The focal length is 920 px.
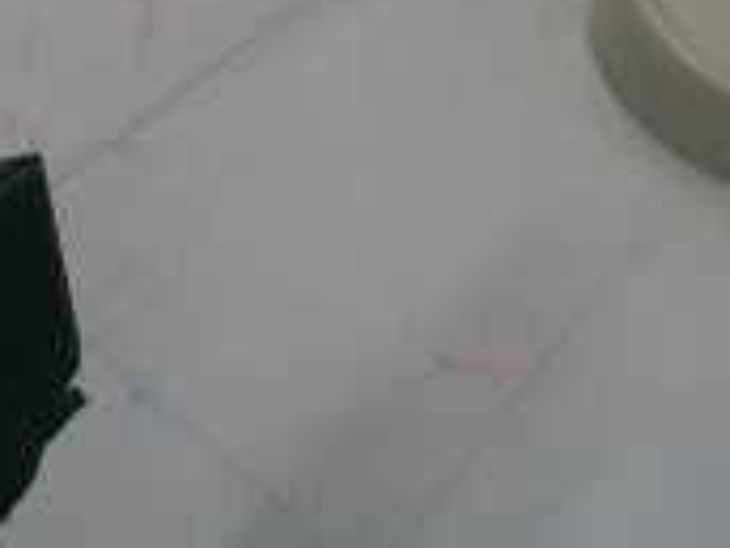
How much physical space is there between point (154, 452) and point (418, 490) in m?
0.044

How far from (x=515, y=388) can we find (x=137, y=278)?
7.1 cm

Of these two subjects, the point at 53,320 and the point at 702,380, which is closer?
the point at 53,320

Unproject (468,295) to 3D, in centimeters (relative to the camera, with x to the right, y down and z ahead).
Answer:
(2.0, 0.4, 17.5)

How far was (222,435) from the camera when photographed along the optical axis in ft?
0.521

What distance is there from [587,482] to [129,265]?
91 millimetres

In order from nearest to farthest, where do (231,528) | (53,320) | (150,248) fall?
(53,320) → (231,528) → (150,248)

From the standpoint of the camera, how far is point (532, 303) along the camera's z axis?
175 millimetres

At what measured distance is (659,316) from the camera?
0.176 metres

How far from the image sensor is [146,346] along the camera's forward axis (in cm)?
16.6

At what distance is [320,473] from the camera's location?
15.6 cm

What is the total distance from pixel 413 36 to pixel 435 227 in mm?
51

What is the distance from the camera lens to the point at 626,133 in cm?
19.8

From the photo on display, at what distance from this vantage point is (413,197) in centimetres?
18.6

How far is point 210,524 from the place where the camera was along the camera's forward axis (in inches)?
5.96

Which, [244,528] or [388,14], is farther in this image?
[388,14]

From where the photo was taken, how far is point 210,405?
0.530 feet

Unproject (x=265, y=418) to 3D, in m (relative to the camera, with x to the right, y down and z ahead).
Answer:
(-0.016, 0.025, 0.161)

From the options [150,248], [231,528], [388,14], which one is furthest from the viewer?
[388,14]

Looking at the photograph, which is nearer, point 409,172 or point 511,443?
point 511,443

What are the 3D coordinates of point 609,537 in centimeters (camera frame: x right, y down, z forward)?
(4.2, 4.5, 15.4)

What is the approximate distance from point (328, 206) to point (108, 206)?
0.041m

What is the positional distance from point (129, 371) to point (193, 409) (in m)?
0.013
